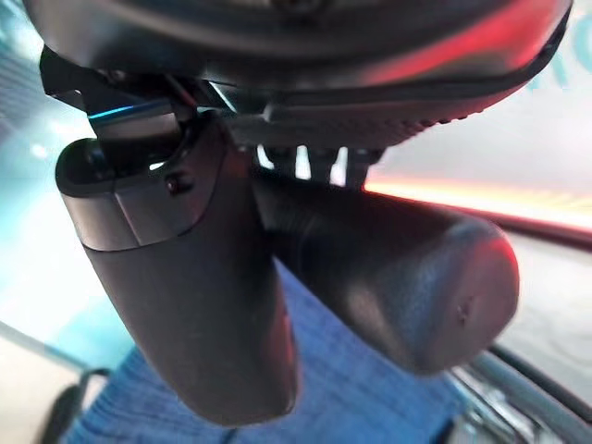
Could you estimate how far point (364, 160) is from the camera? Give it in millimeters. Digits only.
108
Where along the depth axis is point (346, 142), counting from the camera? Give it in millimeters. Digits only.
80
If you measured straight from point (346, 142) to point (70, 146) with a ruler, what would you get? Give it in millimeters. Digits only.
67
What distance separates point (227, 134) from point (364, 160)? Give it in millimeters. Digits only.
60
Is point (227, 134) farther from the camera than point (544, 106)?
No
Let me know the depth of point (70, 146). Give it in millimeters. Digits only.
61
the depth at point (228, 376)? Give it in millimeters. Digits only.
71
